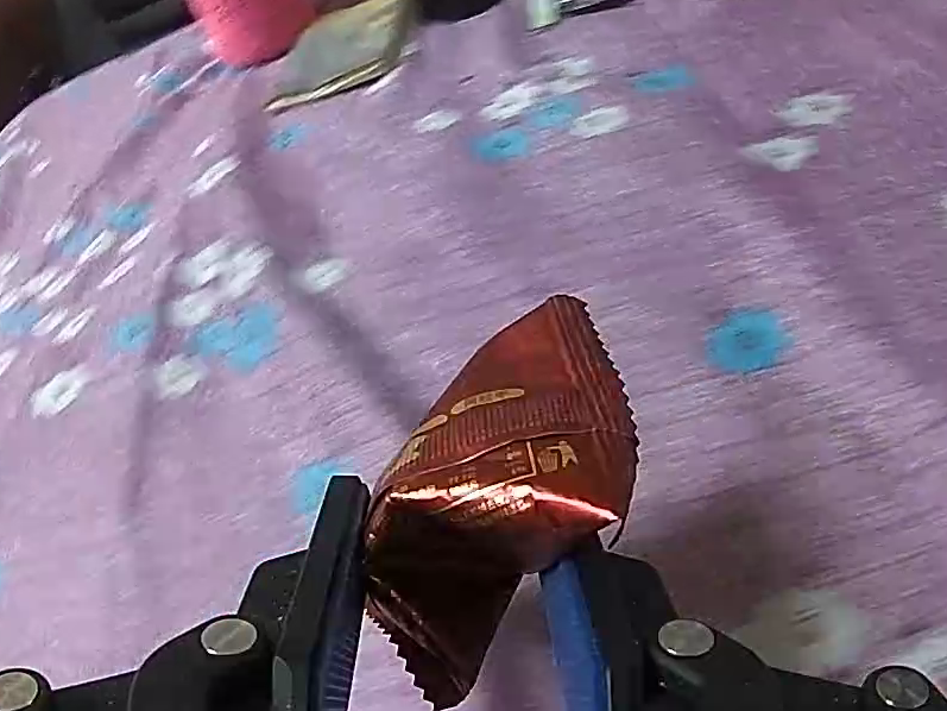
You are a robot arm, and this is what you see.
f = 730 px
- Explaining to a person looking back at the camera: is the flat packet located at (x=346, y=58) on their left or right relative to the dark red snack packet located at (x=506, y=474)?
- Right.
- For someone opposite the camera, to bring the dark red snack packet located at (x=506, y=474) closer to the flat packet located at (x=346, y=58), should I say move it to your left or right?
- Right.
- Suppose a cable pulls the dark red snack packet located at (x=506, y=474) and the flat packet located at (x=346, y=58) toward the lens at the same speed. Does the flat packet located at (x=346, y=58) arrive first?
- No.
